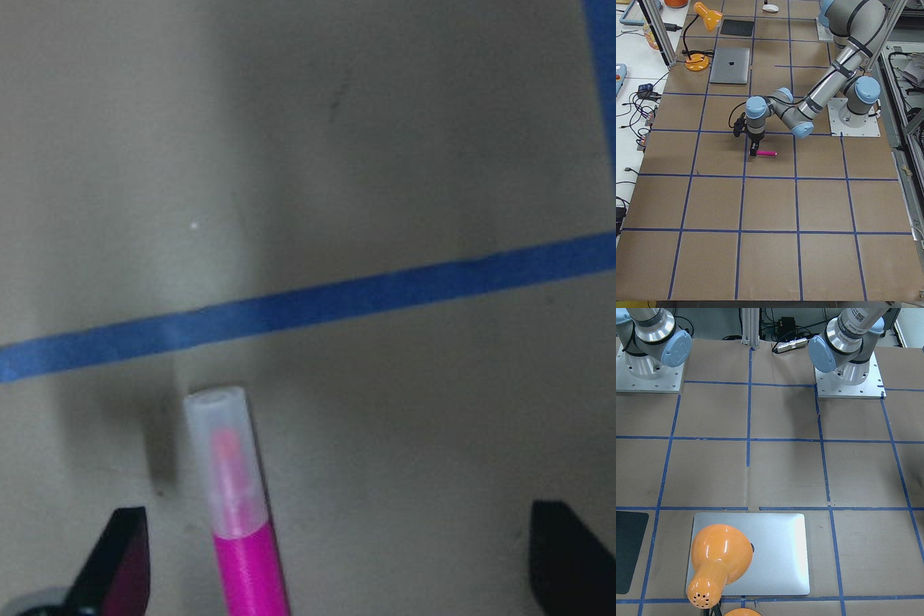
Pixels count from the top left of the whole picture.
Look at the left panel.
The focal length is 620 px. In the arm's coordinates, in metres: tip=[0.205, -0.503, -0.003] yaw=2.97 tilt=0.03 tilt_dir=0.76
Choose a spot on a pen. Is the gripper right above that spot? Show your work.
Pen: at (240, 507)
Spot straight below the gripper: (333, 501)
Error right in the picture ≈ -0.025 m
Error up in the picture ≈ 0.000 m
Picture right, in the arm's axes = (cos(yaw), sin(yaw)) = (cos(2.97), sin(2.97)) = (-0.985, 0.171)
Picture up, in the arm's axes = (-sin(yaw), cos(yaw)) = (-0.171, -0.985)
Move = error right × picture right + error up × picture up = -0.025 × (-0.985, 0.171) + 0.000 × (-0.171, -0.985) = (0.025, -0.004) m
Target = tip + move = (0.205, -0.503) + (0.025, -0.004) = (0.230, -0.507) m
Distance to move = √(0.025² + (-0.004)²) = 0.025 m
Lined up (within 0.02 m)? 0.025 ≥ 0.02, so no
